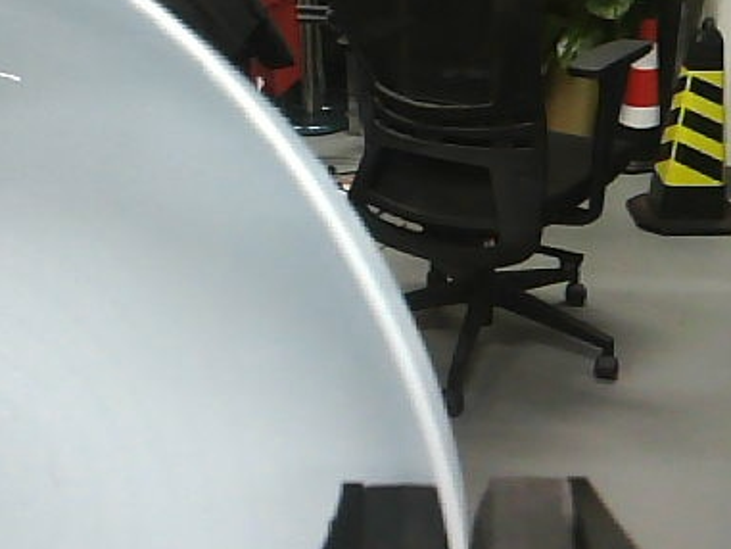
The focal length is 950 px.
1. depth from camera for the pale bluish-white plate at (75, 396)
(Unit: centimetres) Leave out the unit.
17.4
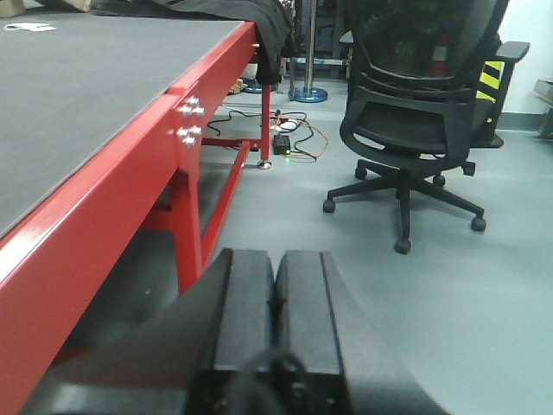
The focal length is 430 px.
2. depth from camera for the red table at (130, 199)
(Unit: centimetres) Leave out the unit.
48.5
